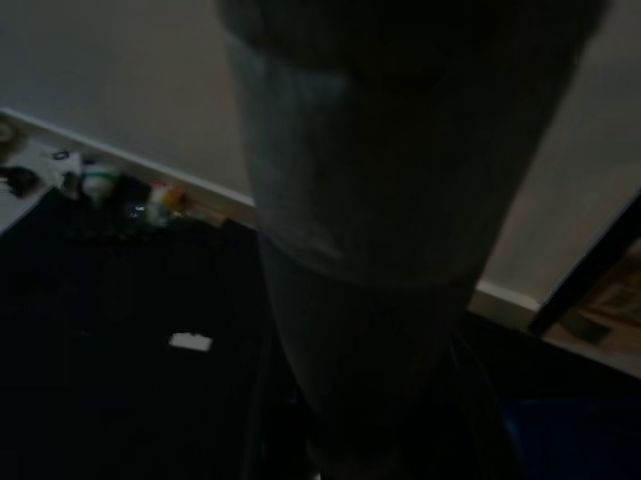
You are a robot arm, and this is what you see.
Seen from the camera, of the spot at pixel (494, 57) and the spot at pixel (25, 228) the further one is the spot at pixel (25, 228).
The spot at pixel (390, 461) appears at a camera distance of 76 mm.
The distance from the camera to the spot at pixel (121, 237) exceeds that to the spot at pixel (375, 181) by 727 mm.
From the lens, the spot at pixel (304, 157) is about 97 mm away.
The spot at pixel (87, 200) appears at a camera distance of 841 mm.
